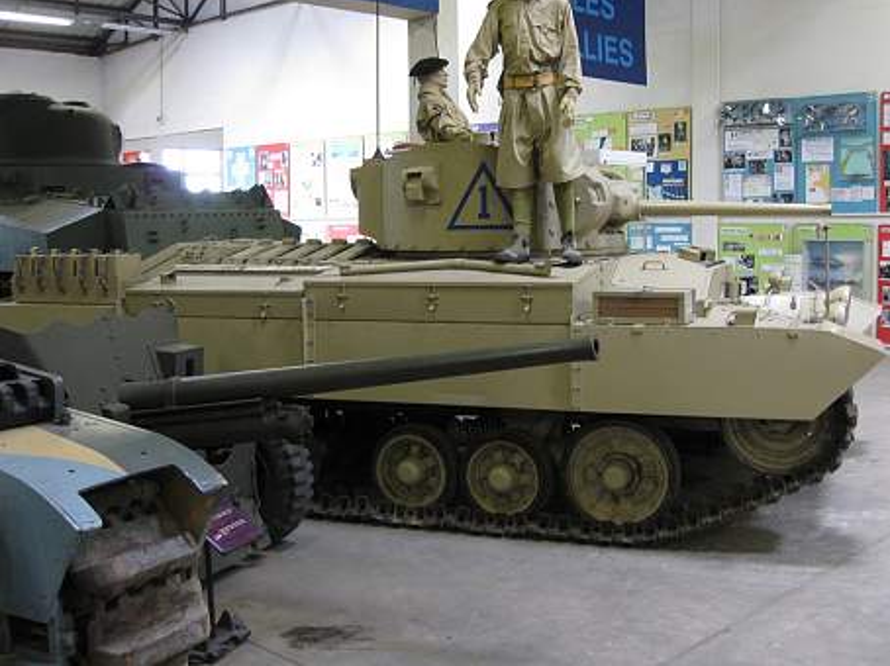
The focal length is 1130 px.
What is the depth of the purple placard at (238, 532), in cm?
591.4
